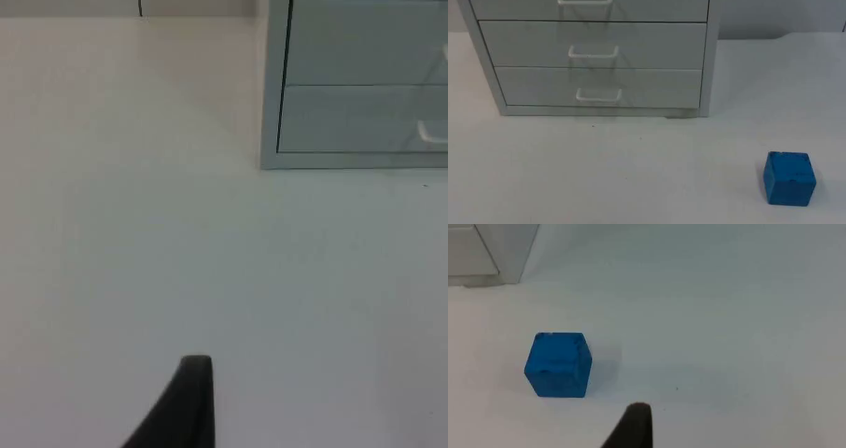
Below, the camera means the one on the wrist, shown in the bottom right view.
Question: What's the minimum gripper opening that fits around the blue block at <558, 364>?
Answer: Roughly 72 mm

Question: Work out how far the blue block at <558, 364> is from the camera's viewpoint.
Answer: Roughly 419 mm

